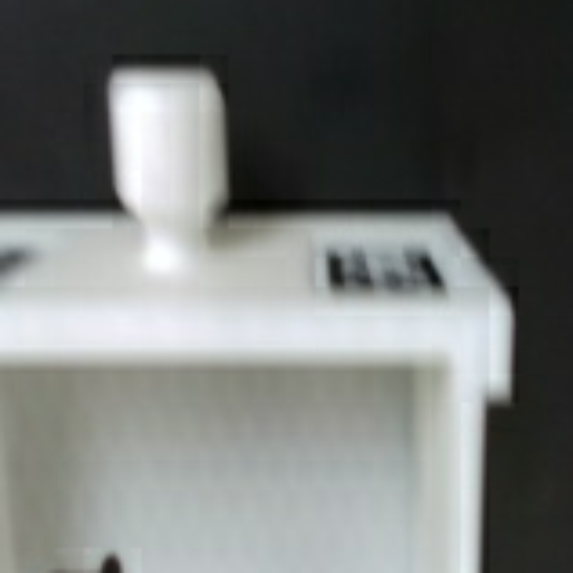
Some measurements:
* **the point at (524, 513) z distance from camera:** 13.7 centimeters
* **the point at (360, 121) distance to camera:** 12.3 centimeters
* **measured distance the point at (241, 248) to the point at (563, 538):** 9.1 centimeters
